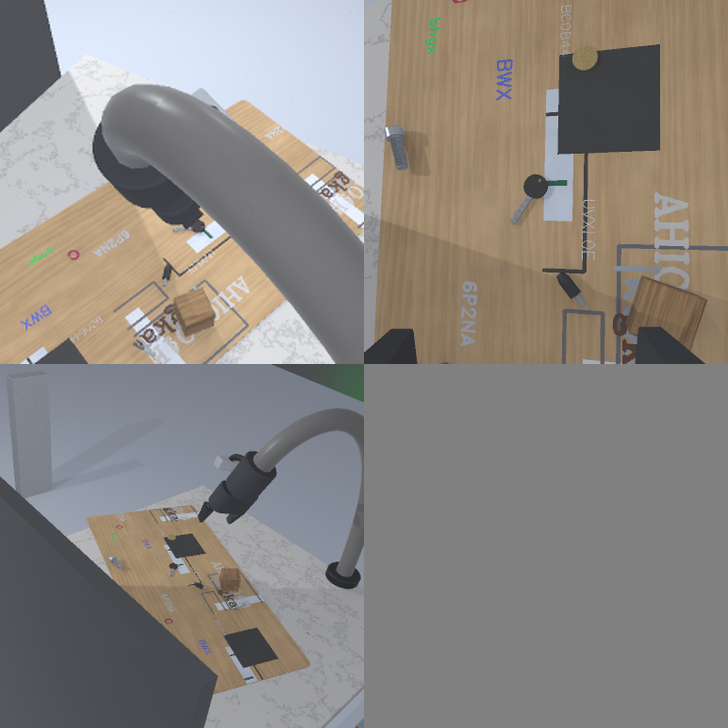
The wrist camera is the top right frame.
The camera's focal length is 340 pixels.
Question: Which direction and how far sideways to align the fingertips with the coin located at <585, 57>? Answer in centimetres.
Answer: 5.6 cm right

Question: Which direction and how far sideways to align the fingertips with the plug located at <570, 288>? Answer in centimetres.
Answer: 4.0 cm right

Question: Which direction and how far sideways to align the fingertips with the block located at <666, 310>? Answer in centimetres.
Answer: 10.3 cm right

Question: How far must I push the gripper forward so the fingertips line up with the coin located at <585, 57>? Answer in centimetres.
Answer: 25.2 cm

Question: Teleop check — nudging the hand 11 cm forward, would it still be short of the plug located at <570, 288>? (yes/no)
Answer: yes

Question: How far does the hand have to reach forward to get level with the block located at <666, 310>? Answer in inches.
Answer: 5.0 in

